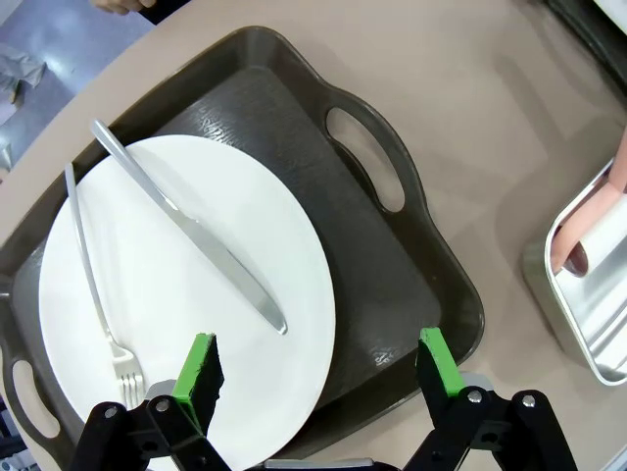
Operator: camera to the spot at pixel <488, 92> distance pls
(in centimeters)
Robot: I'd estimate 24.1 cm.
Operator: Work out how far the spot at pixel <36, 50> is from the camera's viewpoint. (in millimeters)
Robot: The camera is 1357 mm from the spot at pixel <36, 50>.
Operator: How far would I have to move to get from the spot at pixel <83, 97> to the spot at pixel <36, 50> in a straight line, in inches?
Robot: I get 76.6 in.
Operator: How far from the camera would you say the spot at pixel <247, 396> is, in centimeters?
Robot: It's 22.4 cm away.
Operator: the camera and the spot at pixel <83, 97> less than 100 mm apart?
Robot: No
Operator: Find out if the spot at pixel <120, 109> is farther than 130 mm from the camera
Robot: Yes
